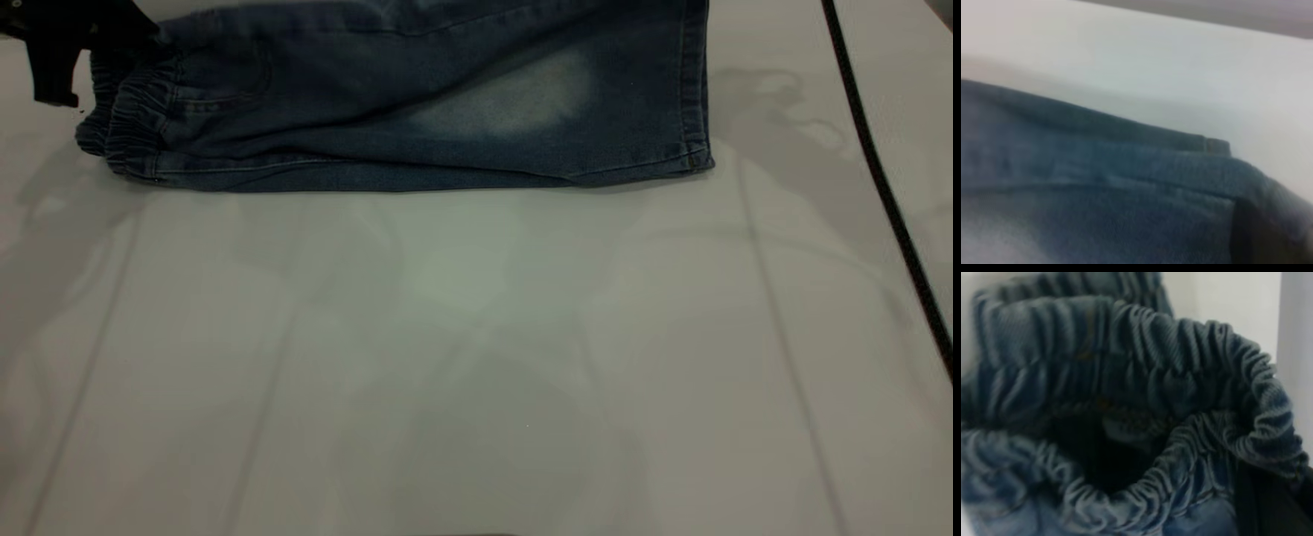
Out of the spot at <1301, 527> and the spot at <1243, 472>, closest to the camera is the spot at <1301, 527>.
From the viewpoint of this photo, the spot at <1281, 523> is 0.085 meters away.
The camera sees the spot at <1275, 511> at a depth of 0.092 meters.
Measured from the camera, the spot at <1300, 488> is 0.104 meters away.
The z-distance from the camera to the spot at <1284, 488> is 0.104 meters.
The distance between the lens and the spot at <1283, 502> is 0.097 meters.
